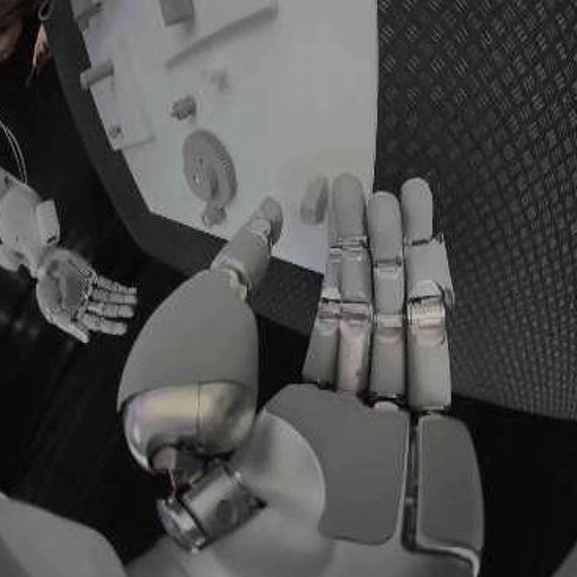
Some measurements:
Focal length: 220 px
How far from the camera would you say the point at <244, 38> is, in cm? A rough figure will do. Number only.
9
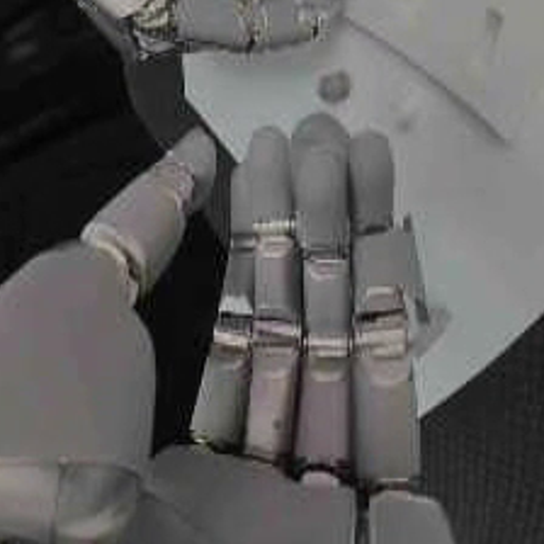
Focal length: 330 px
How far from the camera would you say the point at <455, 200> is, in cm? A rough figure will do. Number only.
16
